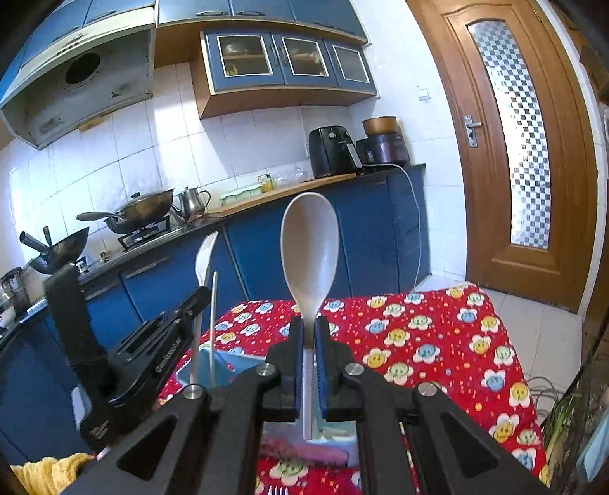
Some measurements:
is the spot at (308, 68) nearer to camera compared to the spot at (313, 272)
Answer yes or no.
no
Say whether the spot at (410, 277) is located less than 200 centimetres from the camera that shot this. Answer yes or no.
yes
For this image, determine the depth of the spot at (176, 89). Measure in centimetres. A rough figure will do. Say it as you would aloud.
ninety-six centimetres
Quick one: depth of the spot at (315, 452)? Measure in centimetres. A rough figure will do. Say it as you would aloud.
sixteen centimetres
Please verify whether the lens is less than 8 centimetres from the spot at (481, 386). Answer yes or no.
no
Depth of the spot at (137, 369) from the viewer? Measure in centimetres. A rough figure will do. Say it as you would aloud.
eleven centimetres
